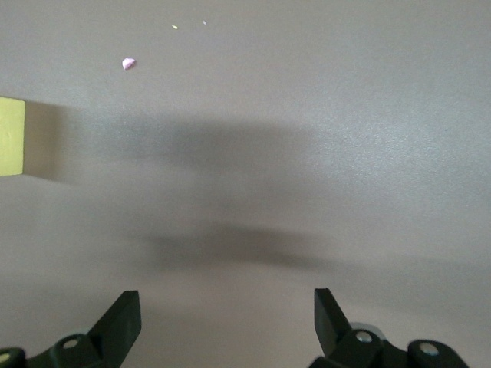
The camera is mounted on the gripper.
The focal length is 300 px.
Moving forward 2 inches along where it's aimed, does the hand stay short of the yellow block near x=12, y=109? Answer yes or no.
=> yes
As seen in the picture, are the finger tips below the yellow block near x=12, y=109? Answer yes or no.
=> yes
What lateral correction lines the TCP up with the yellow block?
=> left by 7.1 inches
